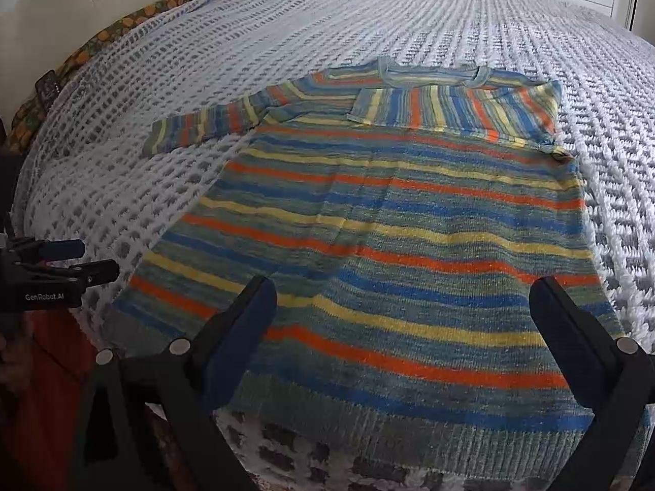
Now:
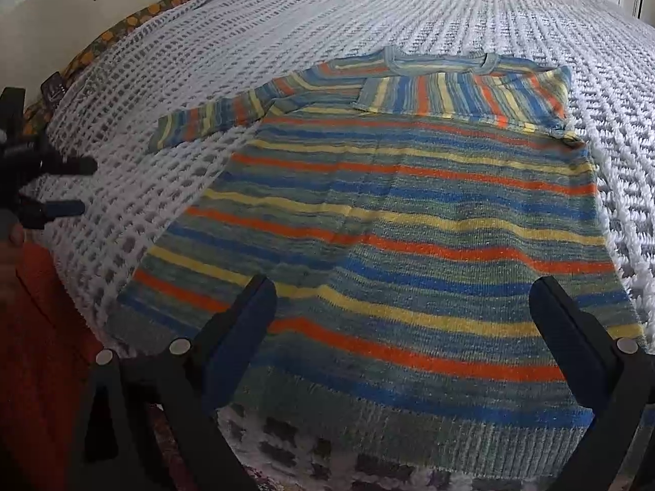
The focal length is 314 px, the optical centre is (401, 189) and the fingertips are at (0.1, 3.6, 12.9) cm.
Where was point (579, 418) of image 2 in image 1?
[564, 422]
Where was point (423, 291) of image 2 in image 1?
[415, 302]
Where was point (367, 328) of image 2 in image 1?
[362, 337]
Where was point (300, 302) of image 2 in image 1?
[296, 311]
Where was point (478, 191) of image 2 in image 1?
[469, 205]
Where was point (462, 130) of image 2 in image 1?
[453, 144]
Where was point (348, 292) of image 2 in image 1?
[343, 302]
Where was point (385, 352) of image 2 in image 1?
[379, 359]
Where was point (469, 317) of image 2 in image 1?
[459, 327]
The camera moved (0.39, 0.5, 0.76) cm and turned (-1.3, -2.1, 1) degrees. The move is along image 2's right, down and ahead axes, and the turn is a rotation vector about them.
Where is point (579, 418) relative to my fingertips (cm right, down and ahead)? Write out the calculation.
In image 1: (564, 422)
Lens distortion: too large to triangulate
Depth by eye: about 10.9 cm
Right of the camera: about 9.1 cm
Down from the camera: about 11.7 cm
Offset = (right, down, depth) - fingertips = (9.1, 11.7, 10.9) - (0.1, 3.6, 12.9) = (9.0, 8.1, -2.0) cm
Between the fingers? no
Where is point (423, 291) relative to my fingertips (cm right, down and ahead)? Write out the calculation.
In image 1: (415, 302)
Lens distortion: small
Corrected for the turn = (415, 302) rotated by (1.3, 2.1, -1) degrees = (428, 294)
Shift in x = 428 - 423 = 5 px, too small to triangulate
Depth by eye: about 18.4 cm
Right of the camera: about 1.3 cm
Down from the camera: about 6.2 cm
Offset = (right, down, depth) - fingertips = (1.3, 6.2, 18.4) - (0.1, 3.6, 12.9) = (1.2, 2.6, 5.5) cm
Between the fingers? no
